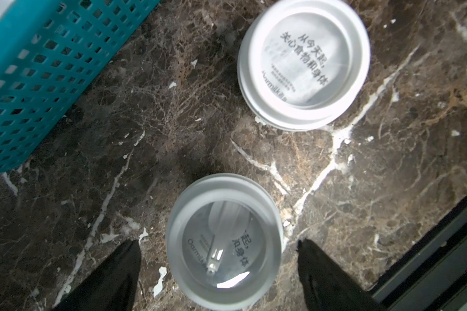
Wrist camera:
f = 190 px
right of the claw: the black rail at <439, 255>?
Yes

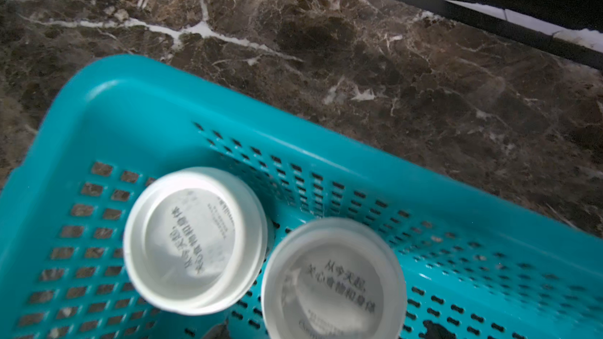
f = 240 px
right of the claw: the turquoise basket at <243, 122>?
No

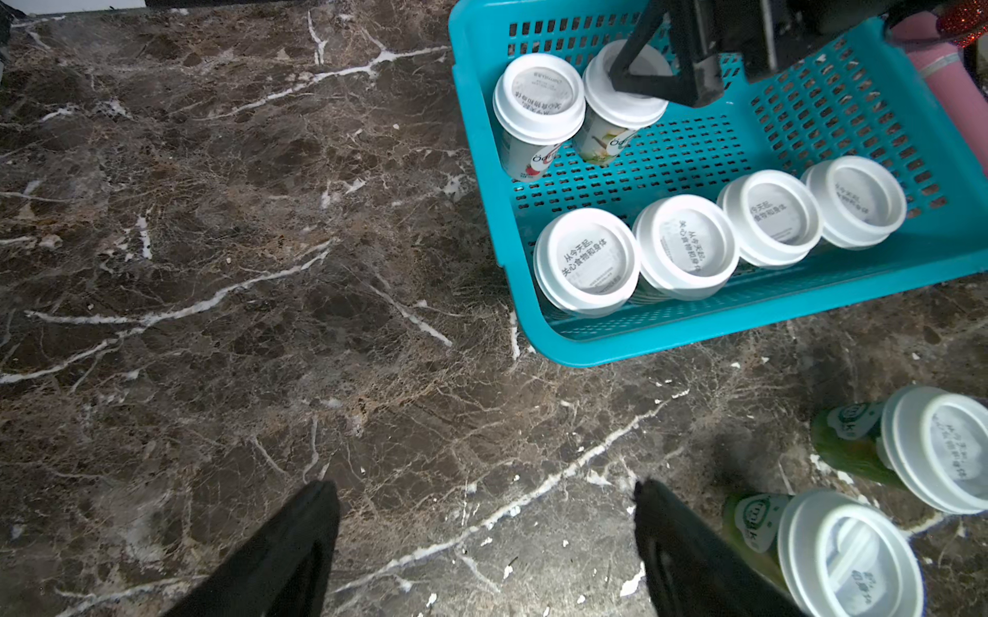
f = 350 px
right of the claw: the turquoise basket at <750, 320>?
Yes

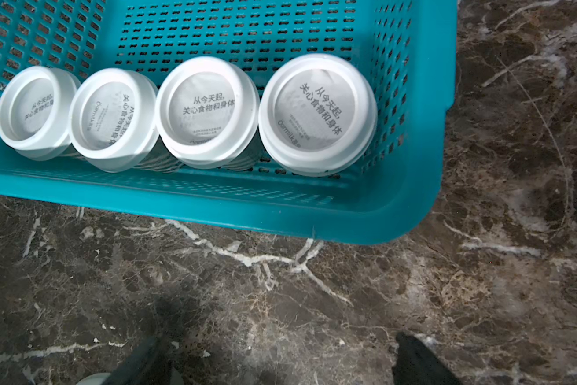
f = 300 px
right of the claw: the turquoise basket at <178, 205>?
No

